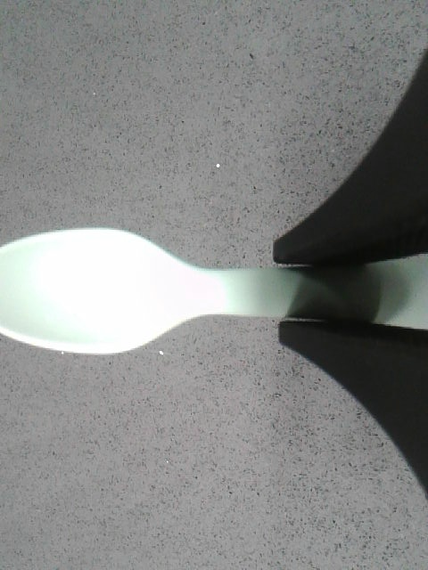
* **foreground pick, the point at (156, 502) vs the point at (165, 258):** The point at (165, 258).
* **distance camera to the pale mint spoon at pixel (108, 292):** 118 millimetres.
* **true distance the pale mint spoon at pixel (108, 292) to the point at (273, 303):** 44 millimetres.
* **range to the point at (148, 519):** 475 millimetres.
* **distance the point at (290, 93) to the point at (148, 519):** 452 millimetres.
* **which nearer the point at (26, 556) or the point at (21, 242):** The point at (21, 242).
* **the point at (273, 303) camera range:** 114 millimetres.
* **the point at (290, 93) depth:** 412 millimetres.
